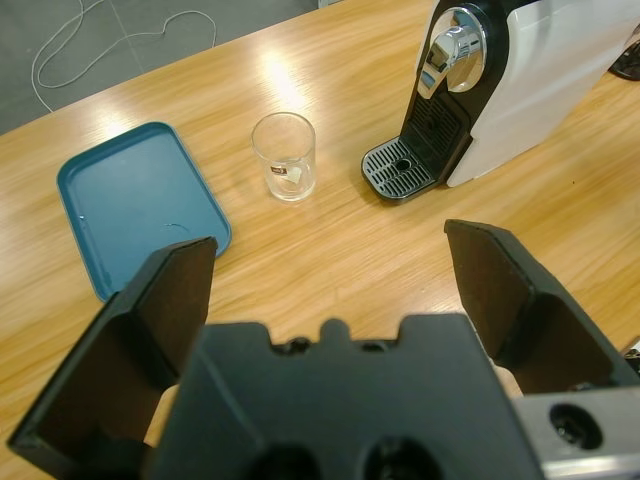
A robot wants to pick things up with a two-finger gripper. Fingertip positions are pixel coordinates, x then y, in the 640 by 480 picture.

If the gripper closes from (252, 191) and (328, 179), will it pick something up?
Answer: No

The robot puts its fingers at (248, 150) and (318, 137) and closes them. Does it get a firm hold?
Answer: Yes

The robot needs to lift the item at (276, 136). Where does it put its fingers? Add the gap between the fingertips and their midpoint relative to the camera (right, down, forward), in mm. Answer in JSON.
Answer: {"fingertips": [[248, 157], [322, 145]], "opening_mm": 90, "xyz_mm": [-49, -130, 358]}

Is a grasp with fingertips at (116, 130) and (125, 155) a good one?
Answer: Yes

